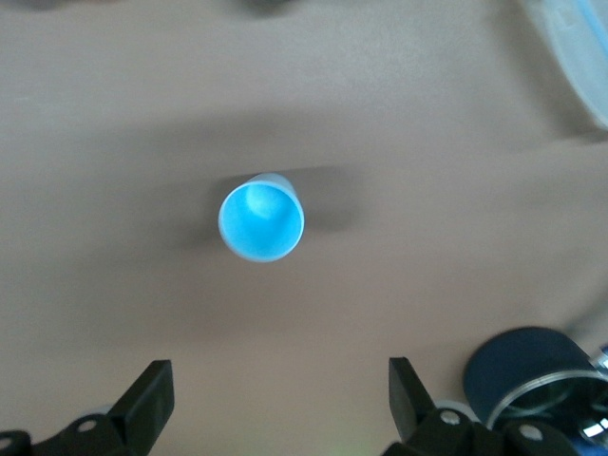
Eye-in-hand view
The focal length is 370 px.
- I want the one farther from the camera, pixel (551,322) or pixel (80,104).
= pixel (551,322)
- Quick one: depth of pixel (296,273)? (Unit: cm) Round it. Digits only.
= 45
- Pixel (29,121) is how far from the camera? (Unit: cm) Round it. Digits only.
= 38
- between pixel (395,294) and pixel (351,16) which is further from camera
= pixel (395,294)
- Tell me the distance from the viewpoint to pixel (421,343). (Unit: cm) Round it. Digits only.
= 48
